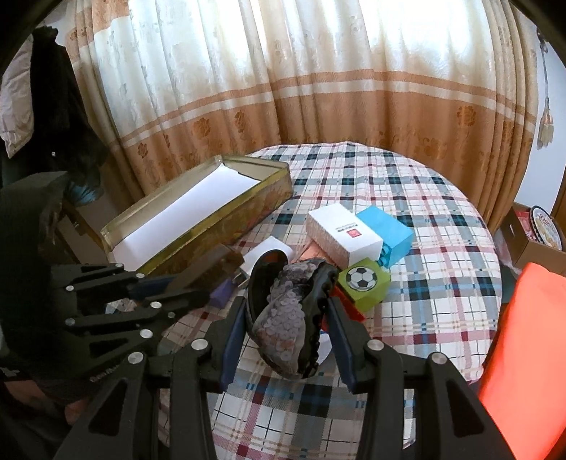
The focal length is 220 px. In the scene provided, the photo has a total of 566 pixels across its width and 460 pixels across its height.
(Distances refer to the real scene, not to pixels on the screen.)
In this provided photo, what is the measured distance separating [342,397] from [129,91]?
1211 mm

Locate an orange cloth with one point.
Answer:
(528, 357)

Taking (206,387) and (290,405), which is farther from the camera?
(290,405)

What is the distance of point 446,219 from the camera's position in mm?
233

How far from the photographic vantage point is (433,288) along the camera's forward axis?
17.0cm

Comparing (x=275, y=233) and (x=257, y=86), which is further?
(x=257, y=86)

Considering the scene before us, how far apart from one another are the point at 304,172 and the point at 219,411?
0.39 m

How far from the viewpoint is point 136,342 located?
8.6cm

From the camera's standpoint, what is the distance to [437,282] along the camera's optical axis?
0.17 meters

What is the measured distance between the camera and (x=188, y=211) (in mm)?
355

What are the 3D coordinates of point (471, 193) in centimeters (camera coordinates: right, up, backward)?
(66.5, 14.3, -56.9)

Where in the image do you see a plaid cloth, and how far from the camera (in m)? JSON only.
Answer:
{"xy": [427, 285], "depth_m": 0.175}

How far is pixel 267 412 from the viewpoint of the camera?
11.8cm

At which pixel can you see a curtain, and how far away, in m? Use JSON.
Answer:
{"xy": [319, 87], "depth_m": 0.540}

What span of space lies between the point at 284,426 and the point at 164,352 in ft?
0.43

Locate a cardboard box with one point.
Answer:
(534, 246)

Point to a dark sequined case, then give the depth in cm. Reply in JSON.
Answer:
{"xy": [287, 317], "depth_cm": 9.7}

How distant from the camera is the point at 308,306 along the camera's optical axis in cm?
10.2

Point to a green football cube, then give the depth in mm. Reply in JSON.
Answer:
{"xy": [362, 285], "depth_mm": 167}

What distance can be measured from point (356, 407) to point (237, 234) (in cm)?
23.5

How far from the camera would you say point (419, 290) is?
0.574 feet

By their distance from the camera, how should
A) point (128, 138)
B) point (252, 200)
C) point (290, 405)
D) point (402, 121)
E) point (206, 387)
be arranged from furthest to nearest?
1. point (128, 138)
2. point (402, 121)
3. point (252, 200)
4. point (290, 405)
5. point (206, 387)

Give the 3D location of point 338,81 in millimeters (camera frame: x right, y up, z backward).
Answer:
(156, 427, -516)
